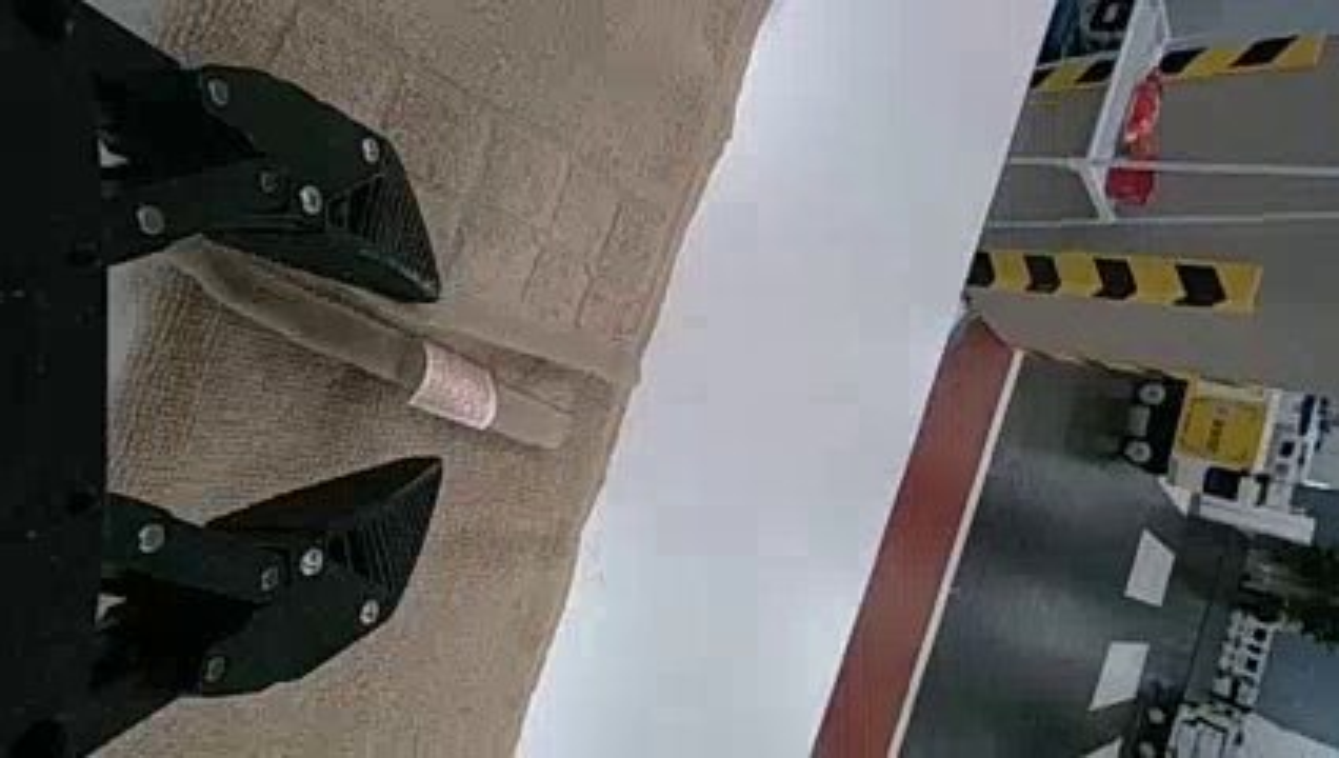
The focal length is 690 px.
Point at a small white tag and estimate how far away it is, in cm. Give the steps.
Position in the image: (459, 390)
Edges: (446, 418), (465, 361)
Apparent span = sqrt((465 - 446)**2 + (418 - 361)**2) = 60 px
Actual span ~ 1.9 cm
Depth = focal length * actual span / apparent span = 690 * 1.9 / 60 = 21.9 cm
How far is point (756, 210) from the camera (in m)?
0.34
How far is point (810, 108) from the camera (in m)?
0.35
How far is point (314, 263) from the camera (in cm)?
15.5
